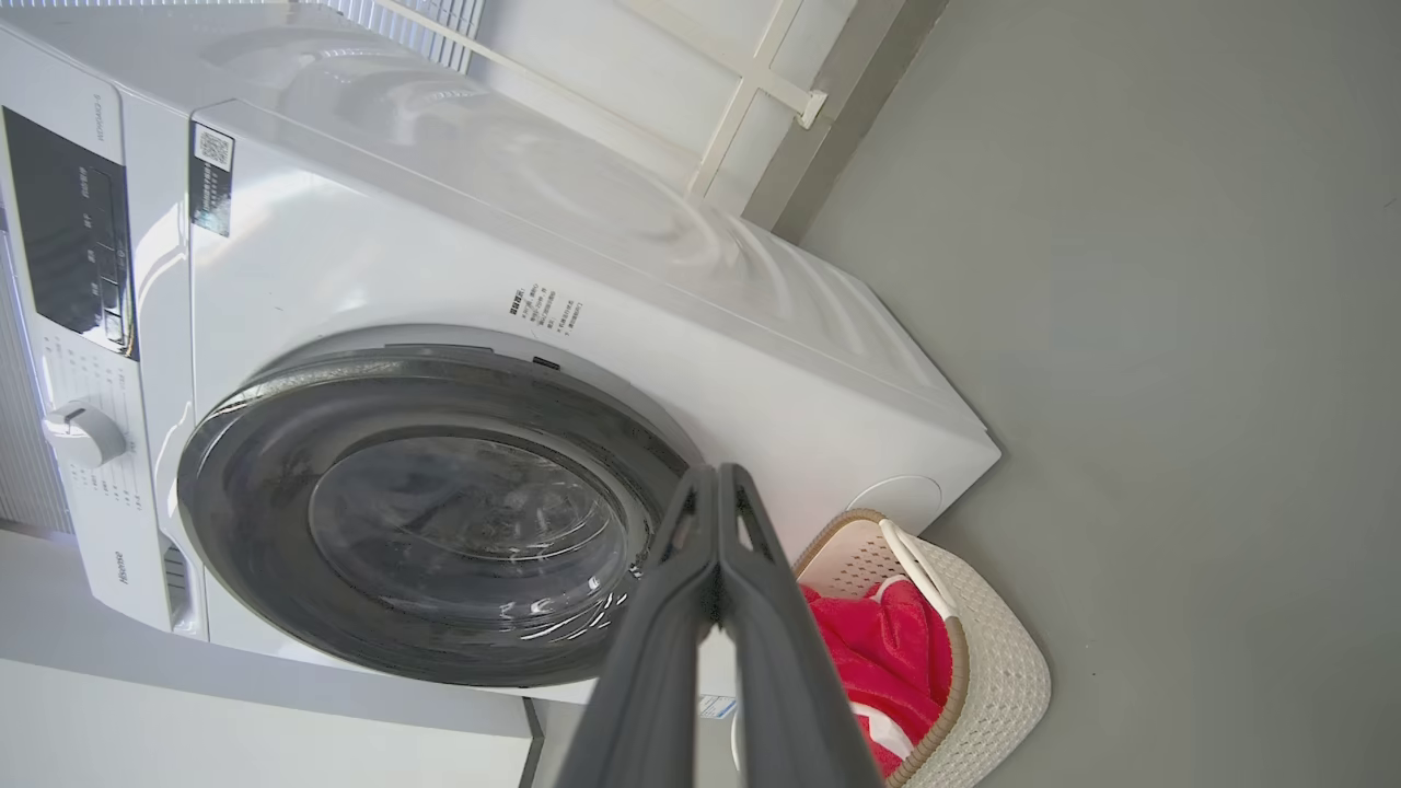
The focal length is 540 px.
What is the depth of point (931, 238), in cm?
83.3
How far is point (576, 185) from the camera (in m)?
0.544
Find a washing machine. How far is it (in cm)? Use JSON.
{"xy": [406, 337], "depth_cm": 40.1}
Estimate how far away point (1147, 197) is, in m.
0.519
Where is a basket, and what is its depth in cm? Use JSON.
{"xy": [863, 551], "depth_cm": 56.4}
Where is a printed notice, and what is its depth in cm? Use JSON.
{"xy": [542, 308], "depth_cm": 40.1}
